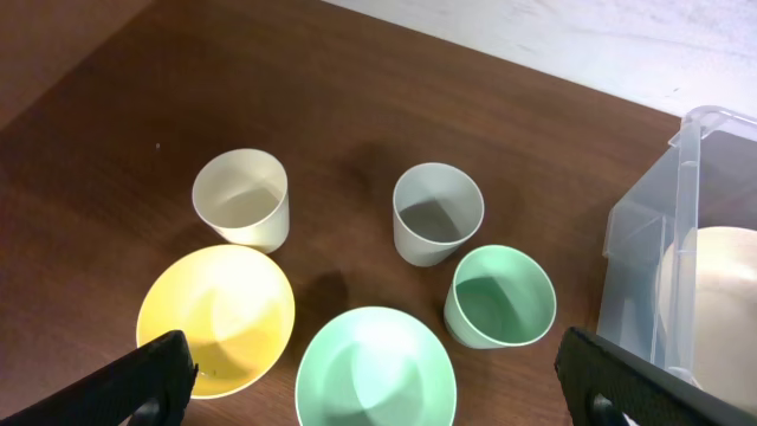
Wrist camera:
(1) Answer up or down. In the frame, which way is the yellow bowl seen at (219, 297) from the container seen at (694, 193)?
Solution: Down
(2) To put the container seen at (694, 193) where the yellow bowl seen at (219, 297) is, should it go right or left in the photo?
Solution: Left
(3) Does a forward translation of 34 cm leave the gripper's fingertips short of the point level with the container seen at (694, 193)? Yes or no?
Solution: No
